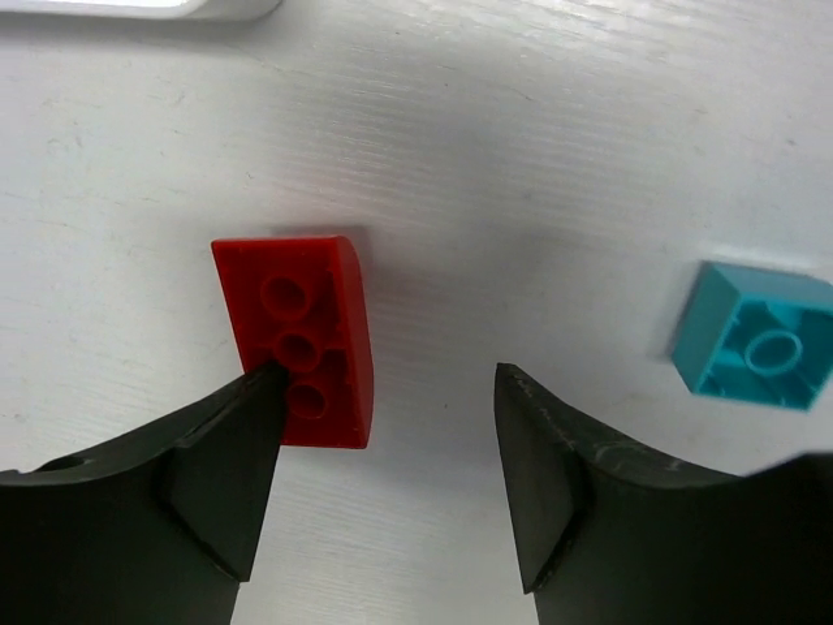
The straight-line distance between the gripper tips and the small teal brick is 9.8 cm.
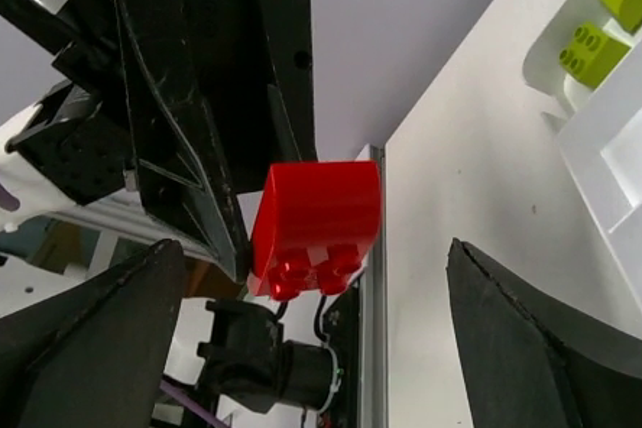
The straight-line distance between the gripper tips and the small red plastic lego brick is 0.9 cm.
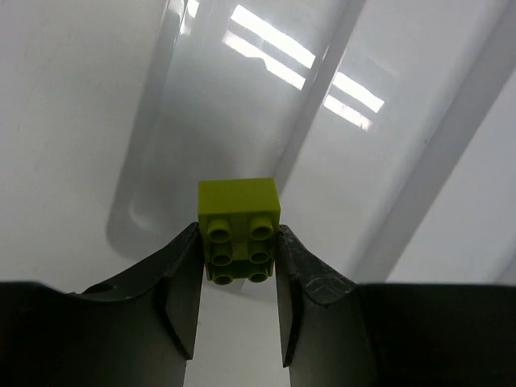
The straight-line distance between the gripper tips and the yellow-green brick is 3.0 cm.
